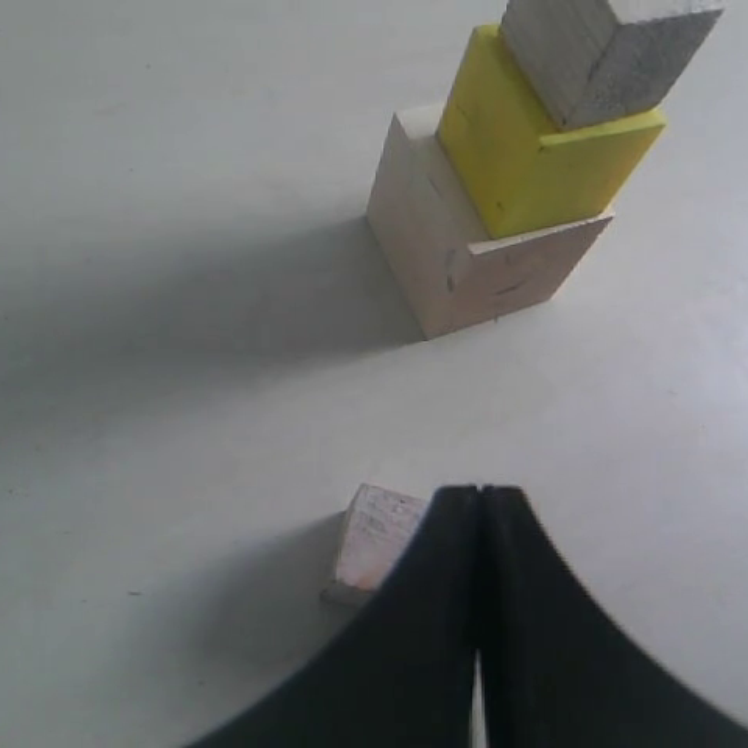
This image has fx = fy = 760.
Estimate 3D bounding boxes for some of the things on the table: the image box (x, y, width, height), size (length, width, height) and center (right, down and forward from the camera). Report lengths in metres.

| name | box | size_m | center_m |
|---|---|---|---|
| beige wooden block | [368, 104, 246, 234] | [0.082, 0.079, 0.080] | [0.051, -0.075, 0.375] |

